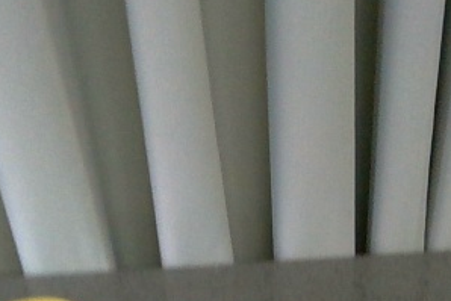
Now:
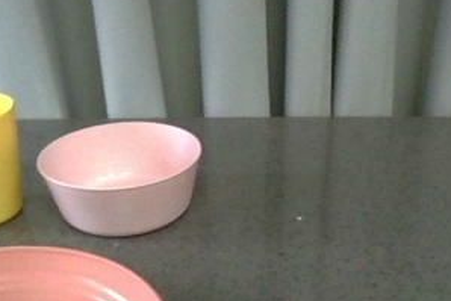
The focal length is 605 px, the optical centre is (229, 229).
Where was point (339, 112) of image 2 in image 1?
[436, 243]
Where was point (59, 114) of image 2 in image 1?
[105, 264]
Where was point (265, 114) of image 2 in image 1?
[350, 251]
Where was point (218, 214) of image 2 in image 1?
out of view
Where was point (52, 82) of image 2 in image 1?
[97, 229]
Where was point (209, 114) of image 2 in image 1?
[284, 255]
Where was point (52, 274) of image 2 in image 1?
out of view
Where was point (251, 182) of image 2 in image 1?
out of view
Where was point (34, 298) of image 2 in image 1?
out of view
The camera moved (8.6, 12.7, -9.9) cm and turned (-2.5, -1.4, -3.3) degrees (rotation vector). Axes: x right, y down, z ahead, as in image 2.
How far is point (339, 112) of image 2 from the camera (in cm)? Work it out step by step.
Same point in image 1: (436, 243)
Lens distortion: small
Corrected for the turn = (436, 243) rotated by (2.5, 1.4, 3.3) degrees = (452, 229)
Shift in y = 229 − 112 = 117 px
Pixels from centre = 229 − 229 = 0 px
Depth = (focal length × move down − pixels from centre × move ahead) ÷ shift = (605 × 12.7 − 0 × (-9.9)) ÷ 117 = (7683.5 − 0) ÷ 117 = 7683.5 ÷ 117 = 65.7 cm
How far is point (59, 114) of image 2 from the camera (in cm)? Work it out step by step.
Same point in image 1: (105, 264)
Lens distortion: small
Corrected for the turn = (105, 264) rotated by (2.5, 1.4, 3.3) degrees = (119, 231)
Shift in y = 231 − 114 = 117 px
Pixels from centre = 231 − 229 = 2 px
Depth = (focal length × move down − pixels from centre × move ahead) ÷ shift = (605 × 12.7 − 2 × (-9.9)) ÷ 117 = (7683.5 − (-19.8)) ÷ 117 = 7703.3 ÷ 117 = 65.8 cm
